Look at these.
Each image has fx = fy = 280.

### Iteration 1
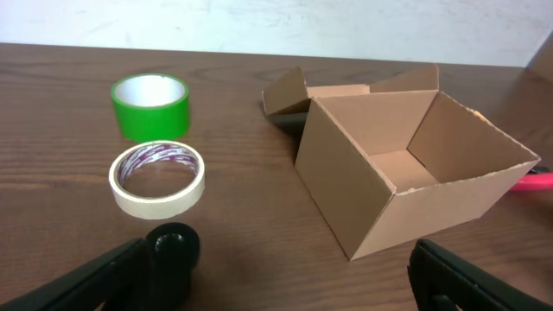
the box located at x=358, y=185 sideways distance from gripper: Right: 68 mm.

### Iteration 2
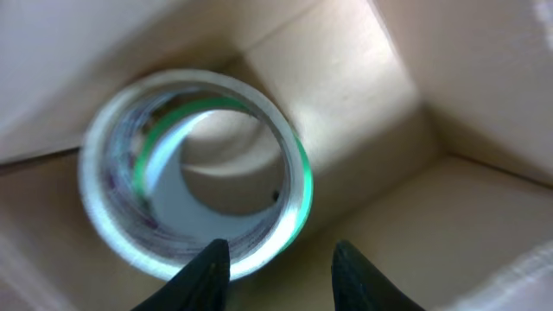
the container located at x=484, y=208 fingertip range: 104 mm.

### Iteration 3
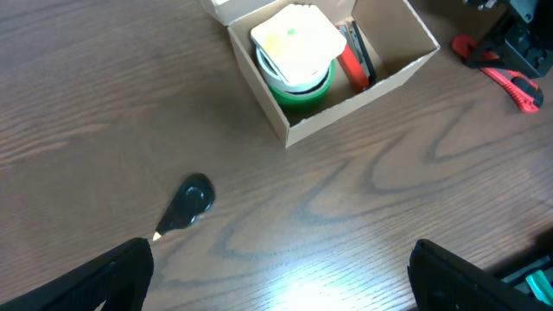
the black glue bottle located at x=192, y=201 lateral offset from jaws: Left: 108 mm.

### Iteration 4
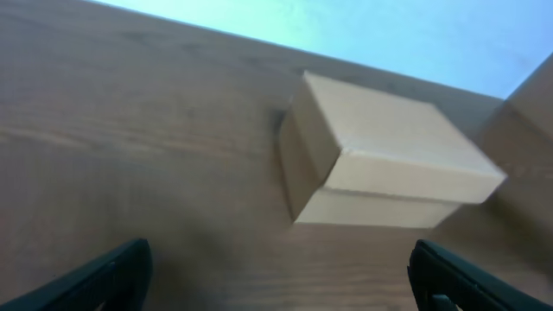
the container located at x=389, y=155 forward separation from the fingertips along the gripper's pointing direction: 137 mm.
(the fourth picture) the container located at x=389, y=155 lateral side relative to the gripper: Right.
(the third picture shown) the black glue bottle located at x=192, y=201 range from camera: 353 mm.
